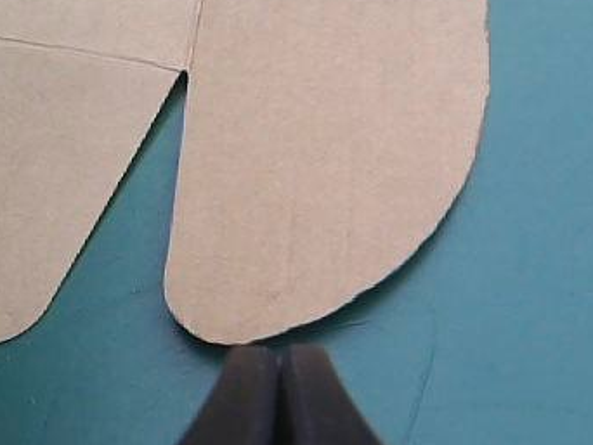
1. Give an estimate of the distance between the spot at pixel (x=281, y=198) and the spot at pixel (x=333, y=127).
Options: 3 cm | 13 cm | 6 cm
3 cm
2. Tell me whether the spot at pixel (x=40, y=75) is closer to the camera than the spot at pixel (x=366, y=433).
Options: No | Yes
No
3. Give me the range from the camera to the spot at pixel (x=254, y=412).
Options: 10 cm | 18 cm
10 cm
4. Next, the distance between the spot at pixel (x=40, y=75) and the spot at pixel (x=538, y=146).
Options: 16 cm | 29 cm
16 cm
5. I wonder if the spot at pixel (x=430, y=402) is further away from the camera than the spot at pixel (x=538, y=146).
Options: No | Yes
No
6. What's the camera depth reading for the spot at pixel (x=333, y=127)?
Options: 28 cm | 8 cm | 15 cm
28 cm
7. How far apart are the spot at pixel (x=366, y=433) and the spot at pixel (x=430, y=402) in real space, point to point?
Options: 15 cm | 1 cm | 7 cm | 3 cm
15 cm
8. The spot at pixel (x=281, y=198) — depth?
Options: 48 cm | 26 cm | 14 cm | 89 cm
26 cm
